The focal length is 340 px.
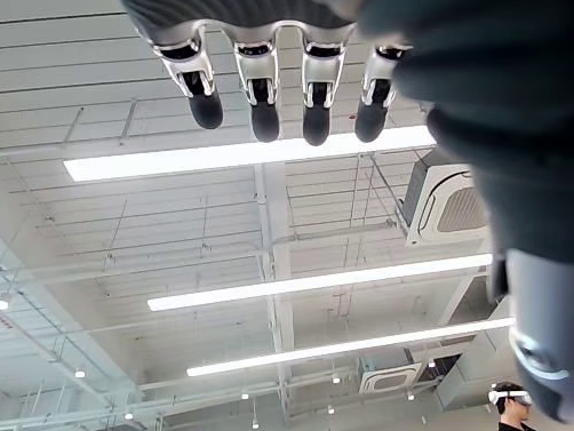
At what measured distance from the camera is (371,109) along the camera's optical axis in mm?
154

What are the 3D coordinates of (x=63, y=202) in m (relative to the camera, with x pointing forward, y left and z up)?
(2.504, 1.558, 0.092)

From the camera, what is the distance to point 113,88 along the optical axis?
2055 mm

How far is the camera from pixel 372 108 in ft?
0.50

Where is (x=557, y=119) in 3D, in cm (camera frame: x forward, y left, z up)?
(4.0, -3.3, 1.2)

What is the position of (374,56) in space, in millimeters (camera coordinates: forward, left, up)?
(125, -33, 59)

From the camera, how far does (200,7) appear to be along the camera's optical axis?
0.07m

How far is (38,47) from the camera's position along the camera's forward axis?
185.4cm

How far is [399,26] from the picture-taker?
0.166 ft

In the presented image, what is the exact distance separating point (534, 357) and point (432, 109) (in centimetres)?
4.7

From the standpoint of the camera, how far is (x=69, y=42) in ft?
6.11

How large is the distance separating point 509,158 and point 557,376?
0.132 ft

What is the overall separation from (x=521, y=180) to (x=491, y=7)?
0.02m

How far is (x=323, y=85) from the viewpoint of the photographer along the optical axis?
15.4 cm

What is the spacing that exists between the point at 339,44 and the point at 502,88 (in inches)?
3.47

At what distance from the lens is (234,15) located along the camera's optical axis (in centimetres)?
7.5
